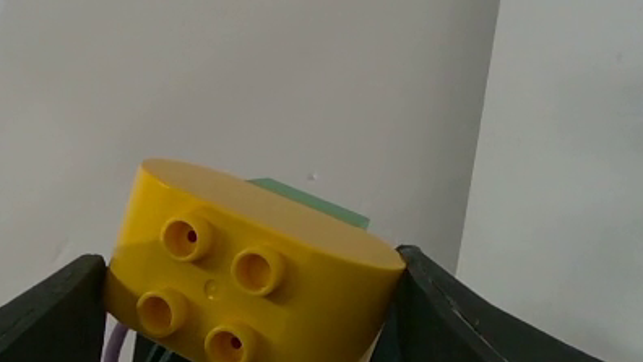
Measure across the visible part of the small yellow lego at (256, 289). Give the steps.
Actual span ≈ 5.4 cm
Opposite edges: (121, 234), (375, 338)
Span in the image = √((375 − 121)² + (338 − 234)²) = 274 px
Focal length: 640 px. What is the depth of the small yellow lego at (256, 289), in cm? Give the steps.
Depth = focal length × actual span / span in the image = 640 × 5.4 / 274 = 12.6 cm
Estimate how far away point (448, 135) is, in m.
0.764
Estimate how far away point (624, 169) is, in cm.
41.8
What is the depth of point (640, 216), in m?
0.395
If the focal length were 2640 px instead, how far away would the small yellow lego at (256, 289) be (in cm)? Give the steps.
Depth = focal length × actual span / span in the image = 2640 × 5.4 / 274 = 52.0 cm
